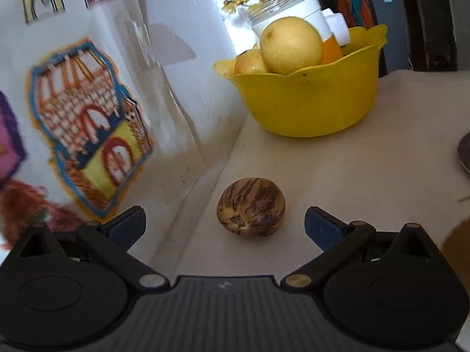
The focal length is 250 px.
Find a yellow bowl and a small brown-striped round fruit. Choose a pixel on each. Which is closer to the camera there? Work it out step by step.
Yellow bowl: pixel (307, 103), depth ≈ 22.5 cm
Small brown-striped round fruit: pixel (251, 206), depth ≈ 17.1 cm
Compare the depths: 17.1 < 22.5
Closer to the camera: small brown-striped round fruit
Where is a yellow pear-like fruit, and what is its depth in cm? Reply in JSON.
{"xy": [292, 45], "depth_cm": 18.3}
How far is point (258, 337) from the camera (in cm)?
3.7
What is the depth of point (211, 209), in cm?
23.3
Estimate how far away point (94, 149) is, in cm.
13.4
